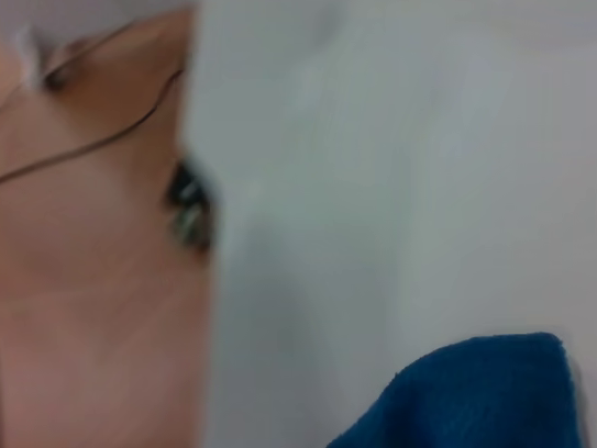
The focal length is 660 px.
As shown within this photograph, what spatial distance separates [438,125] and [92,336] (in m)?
0.982

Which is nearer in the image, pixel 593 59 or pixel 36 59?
pixel 593 59

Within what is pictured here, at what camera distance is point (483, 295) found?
0.239 meters

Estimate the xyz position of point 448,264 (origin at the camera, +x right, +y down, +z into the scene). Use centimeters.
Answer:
(5.6, 1.5, 25.0)

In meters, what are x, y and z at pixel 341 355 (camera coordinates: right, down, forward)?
(0.016, 0.049, 0.247)

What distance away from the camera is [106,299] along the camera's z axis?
1.179 m

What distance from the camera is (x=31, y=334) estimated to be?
1189mm

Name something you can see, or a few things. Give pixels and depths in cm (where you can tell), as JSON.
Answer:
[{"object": "brown floor", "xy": [61, 299], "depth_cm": 121.2}, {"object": "white table", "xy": [400, 145], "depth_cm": 28.1}, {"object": "blue rag", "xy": [472, 414]}]

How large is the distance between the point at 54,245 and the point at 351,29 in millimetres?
1113

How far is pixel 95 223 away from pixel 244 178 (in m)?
1.069

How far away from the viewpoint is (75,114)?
149.6 cm

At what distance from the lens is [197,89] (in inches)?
13.09

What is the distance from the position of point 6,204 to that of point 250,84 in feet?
4.052

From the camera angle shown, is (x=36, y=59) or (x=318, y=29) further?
(x=36, y=59)

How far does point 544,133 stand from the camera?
0.855ft

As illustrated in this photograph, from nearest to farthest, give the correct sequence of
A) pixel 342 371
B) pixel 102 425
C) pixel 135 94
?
pixel 342 371, pixel 102 425, pixel 135 94

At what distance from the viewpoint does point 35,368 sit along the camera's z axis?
1.143 m

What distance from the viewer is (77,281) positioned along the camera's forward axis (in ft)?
4.028
